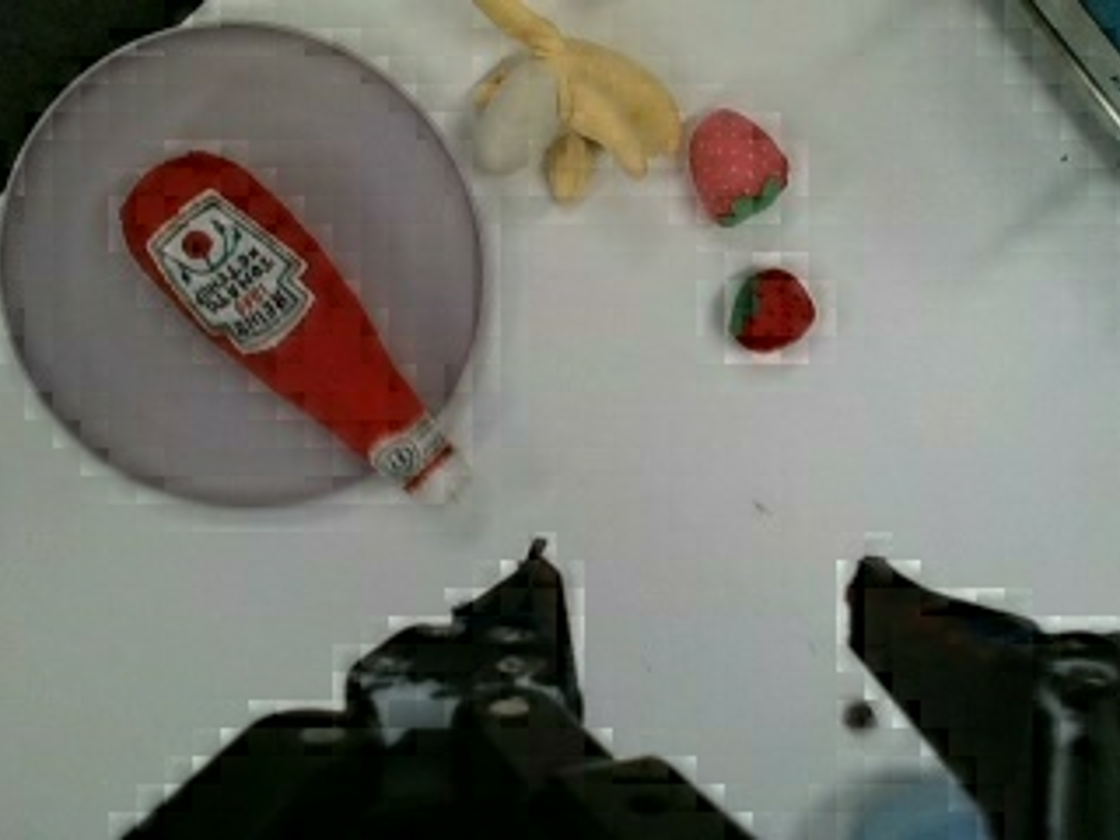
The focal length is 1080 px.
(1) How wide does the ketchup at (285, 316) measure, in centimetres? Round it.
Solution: The real width of the ketchup at (285, 316) is roughly 6 cm.
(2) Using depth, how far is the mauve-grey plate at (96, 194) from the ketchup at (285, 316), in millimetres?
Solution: The real-world distance between the mauve-grey plate at (96, 194) and the ketchup at (285, 316) is approximately 108 mm.
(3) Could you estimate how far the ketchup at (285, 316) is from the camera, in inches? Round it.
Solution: In this image, the depth of the ketchup at (285, 316) is roughly 19 in.
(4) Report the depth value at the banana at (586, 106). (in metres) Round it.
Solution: Relative to the camera, the banana at (586, 106) sits at a depth of 0.52 m.
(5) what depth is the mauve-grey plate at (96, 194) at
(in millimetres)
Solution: The mauve-grey plate at (96, 194) has a depth from the camera of 505 mm.
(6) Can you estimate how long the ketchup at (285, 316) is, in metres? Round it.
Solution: The estimate for the length of the ketchup at (285, 316) is 0.21 m.
